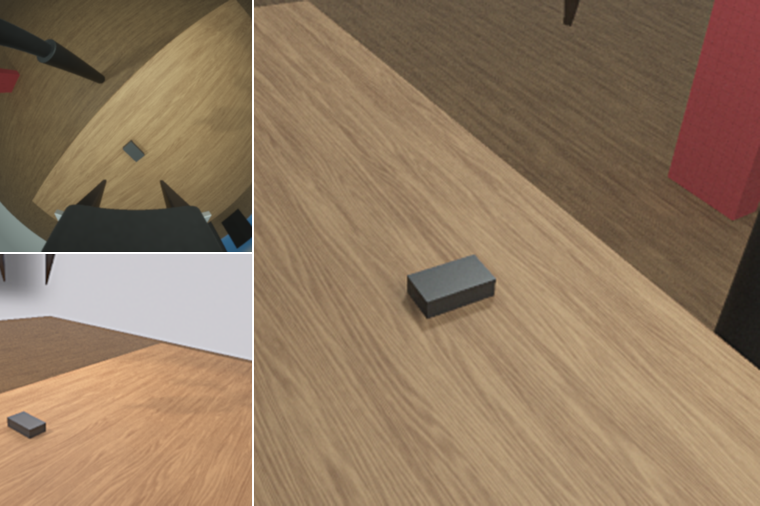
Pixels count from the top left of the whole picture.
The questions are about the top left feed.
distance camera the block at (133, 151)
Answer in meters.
0.377 m
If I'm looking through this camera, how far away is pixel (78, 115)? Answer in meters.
1.197 m
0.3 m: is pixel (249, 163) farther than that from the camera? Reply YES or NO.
YES
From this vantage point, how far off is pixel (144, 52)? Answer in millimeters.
1031 mm
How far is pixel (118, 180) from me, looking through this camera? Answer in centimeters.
42.6 cm
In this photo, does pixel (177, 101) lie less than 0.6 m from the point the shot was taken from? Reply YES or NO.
YES
